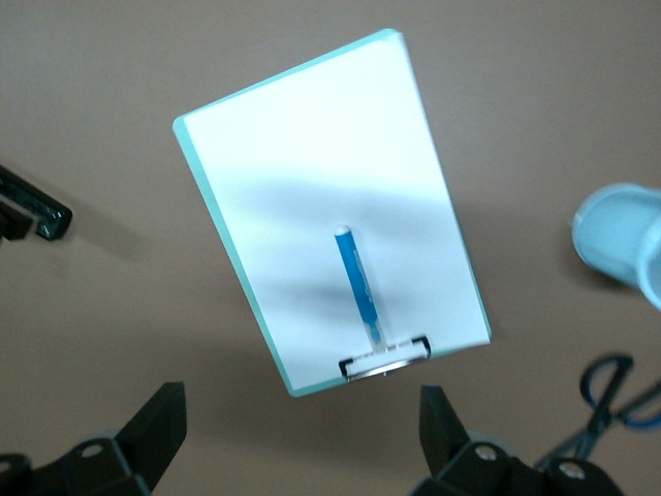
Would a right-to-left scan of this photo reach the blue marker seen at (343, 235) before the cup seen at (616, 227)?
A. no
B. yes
A. no
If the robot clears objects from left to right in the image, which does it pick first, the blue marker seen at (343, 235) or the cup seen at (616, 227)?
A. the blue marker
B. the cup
A. the blue marker
